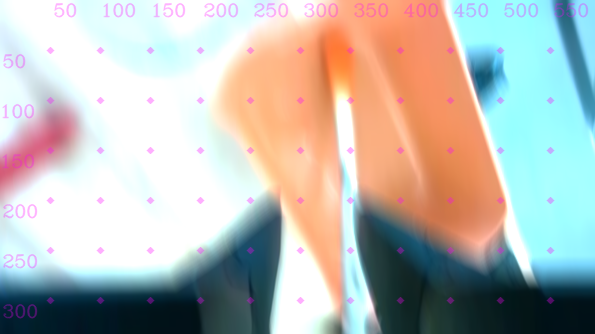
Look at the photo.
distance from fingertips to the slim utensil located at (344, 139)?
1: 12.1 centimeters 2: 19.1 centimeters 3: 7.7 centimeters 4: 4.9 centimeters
1
